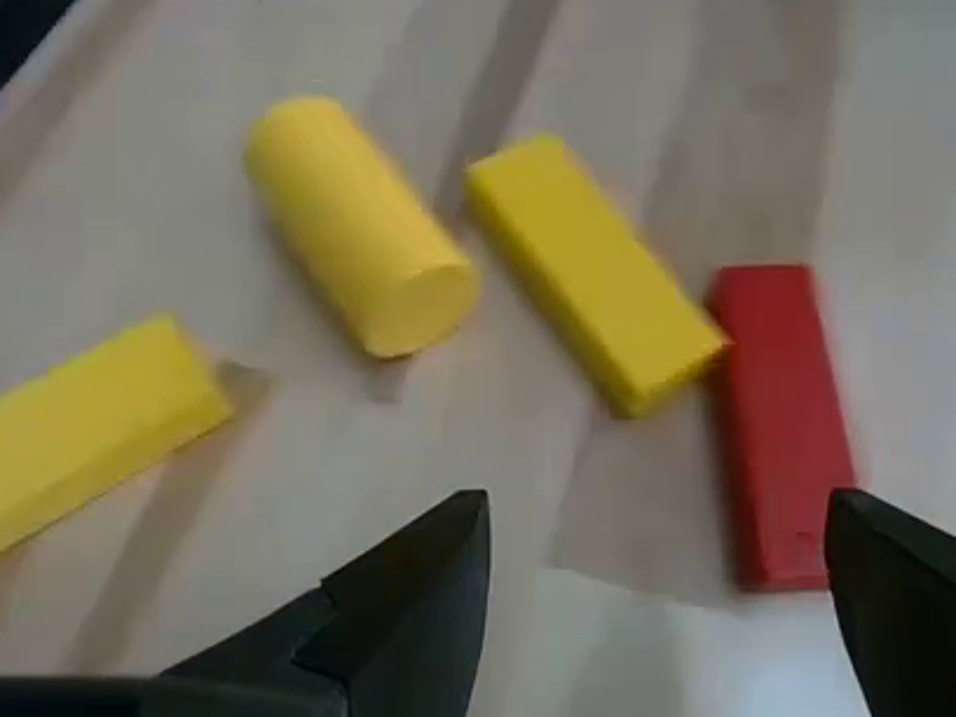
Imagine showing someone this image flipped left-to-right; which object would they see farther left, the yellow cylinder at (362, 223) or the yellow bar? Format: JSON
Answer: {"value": "the yellow bar"}
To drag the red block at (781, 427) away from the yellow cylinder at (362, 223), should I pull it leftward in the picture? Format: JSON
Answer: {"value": "no"}
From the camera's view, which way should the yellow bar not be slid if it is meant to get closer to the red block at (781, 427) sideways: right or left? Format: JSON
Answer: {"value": "left"}
